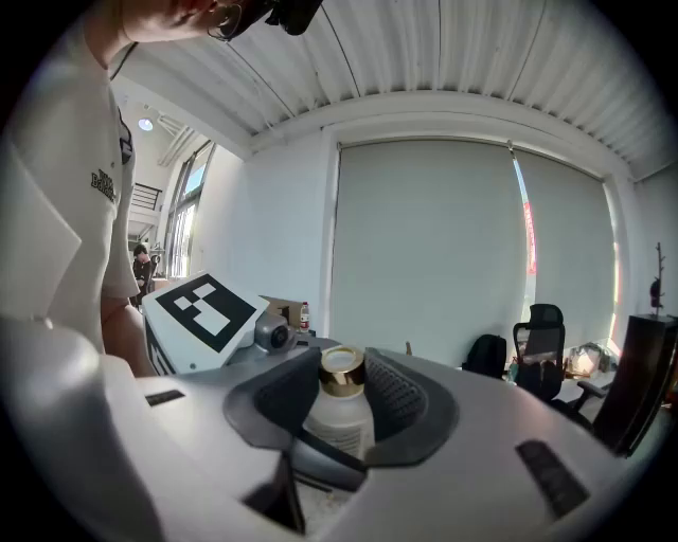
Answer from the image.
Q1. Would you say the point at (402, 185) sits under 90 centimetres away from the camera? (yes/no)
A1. No

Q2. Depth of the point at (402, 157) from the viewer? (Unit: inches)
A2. 52.1 inches

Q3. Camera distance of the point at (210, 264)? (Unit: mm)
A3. 1910 millimetres

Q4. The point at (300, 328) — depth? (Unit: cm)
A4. 120.9 centimetres

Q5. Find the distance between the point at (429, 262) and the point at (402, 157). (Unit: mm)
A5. 1055 millimetres

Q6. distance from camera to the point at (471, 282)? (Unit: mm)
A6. 1112 millimetres

